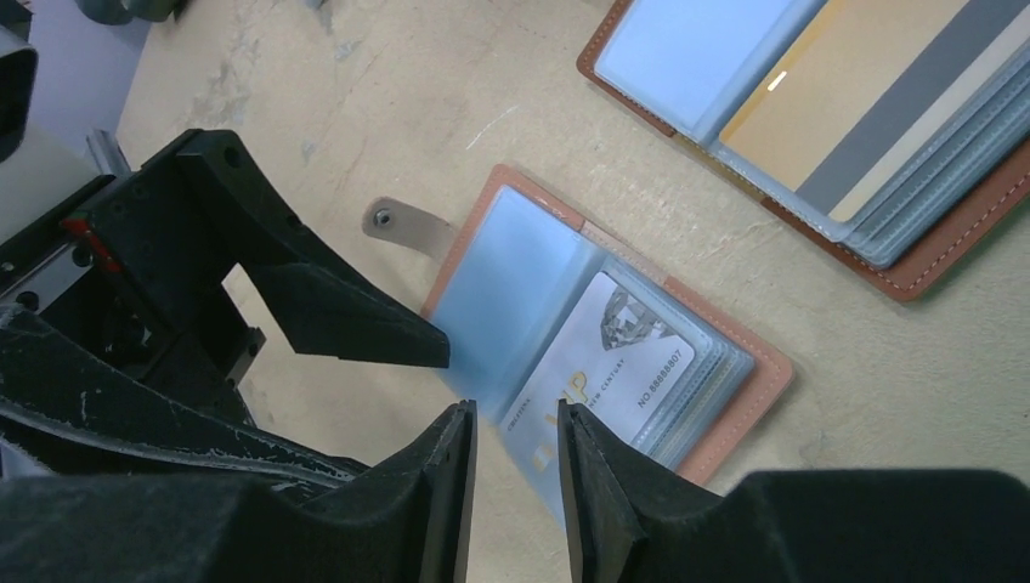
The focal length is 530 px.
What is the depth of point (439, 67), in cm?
29.2
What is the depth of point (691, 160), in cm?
20.8
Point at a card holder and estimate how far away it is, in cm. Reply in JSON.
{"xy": [535, 270], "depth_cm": 23.3}
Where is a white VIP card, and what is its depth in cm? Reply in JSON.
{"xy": [616, 358], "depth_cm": 19.9}
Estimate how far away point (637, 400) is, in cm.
19.0
